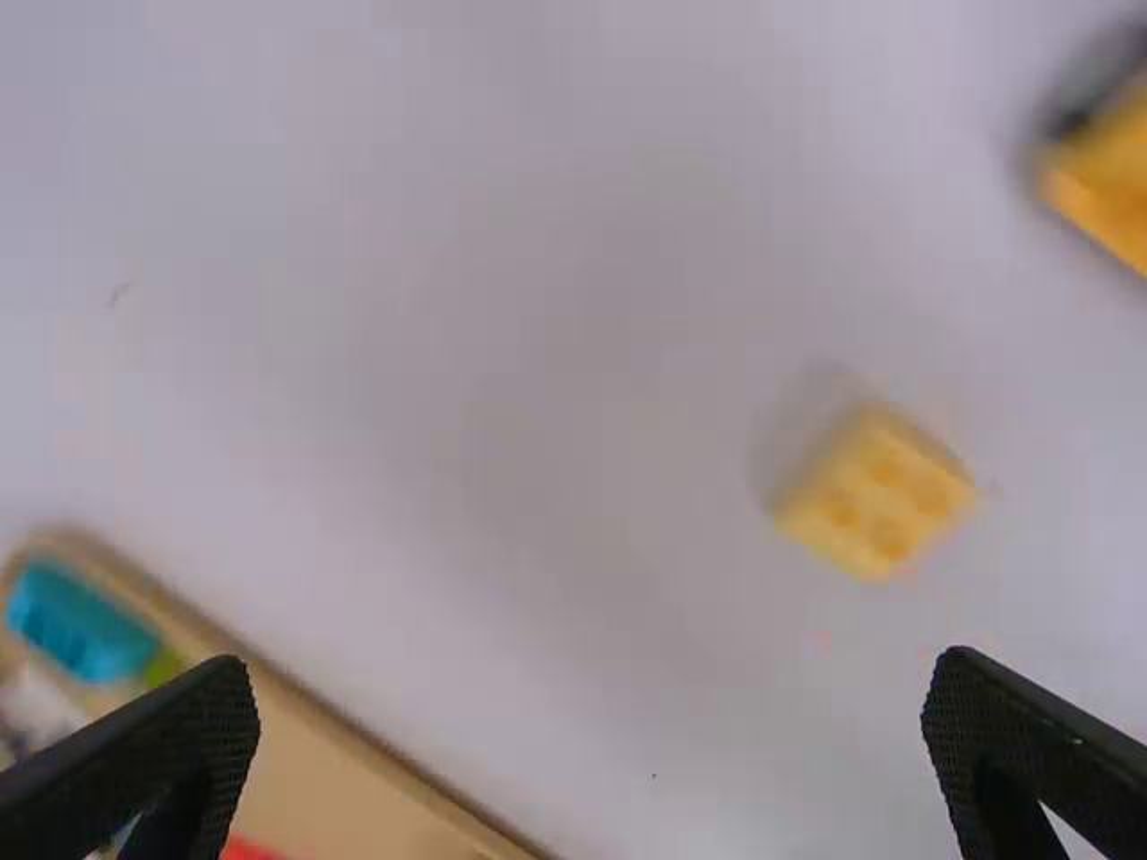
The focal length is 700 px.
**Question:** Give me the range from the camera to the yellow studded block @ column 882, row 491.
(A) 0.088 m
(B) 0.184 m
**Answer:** B

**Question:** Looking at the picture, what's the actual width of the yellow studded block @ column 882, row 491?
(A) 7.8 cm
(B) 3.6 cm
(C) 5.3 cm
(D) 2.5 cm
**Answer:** B

